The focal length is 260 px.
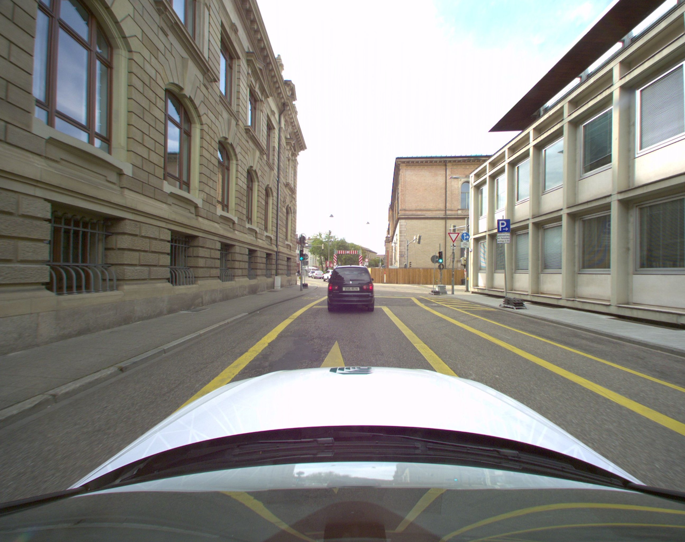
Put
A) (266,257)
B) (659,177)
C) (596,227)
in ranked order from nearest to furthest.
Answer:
(659,177)
(596,227)
(266,257)

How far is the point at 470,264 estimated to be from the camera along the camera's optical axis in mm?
18643

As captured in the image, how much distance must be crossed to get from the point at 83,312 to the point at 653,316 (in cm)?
1463

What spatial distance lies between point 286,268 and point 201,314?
14942 mm

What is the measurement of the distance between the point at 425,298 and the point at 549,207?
7198 mm

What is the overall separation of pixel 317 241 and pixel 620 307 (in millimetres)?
60116

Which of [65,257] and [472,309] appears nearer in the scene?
[65,257]

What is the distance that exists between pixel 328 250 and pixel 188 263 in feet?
183

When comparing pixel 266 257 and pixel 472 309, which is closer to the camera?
pixel 472 309

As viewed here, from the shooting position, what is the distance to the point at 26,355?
4191 mm

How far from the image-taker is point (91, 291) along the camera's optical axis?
5824 millimetres

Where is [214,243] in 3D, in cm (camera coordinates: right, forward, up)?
(-567, 1096, 108)

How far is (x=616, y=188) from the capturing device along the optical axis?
8.59 metres

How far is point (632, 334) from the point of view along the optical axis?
6292mm

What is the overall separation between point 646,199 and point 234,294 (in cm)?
1602

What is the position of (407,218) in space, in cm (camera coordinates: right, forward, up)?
(893, 3797, 741)

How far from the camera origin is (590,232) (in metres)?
10.8

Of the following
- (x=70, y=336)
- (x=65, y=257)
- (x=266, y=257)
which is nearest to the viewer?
(x=70, y=336)

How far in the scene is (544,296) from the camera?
1164 cm

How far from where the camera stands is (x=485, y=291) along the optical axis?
16.6 metres

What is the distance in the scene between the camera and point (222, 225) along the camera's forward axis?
12.1 meters

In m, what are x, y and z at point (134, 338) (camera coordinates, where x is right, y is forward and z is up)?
(-4.44, 5.35, -1.42)

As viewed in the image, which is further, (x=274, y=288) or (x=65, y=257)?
(x=274, y=288)
